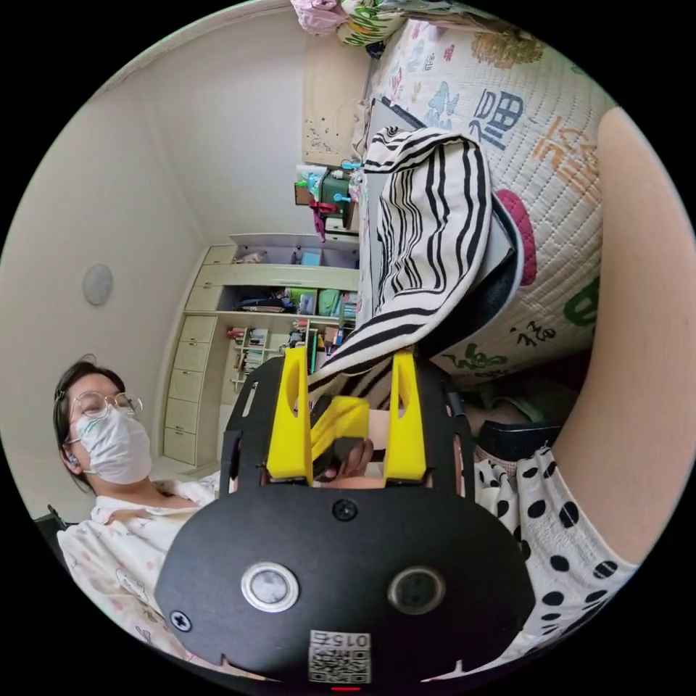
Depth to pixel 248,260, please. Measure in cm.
That's 356.7 centimeters.
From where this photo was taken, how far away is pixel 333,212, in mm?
The camera is 2477 millimeters from pixel 333,212.
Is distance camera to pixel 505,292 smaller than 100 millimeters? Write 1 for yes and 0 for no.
0
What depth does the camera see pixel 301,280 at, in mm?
3381 millimeters.
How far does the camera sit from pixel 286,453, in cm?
It's roughly 6.5 centimeters from the lens.
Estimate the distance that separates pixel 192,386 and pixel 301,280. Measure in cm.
Looks like 265.5 centimeters.
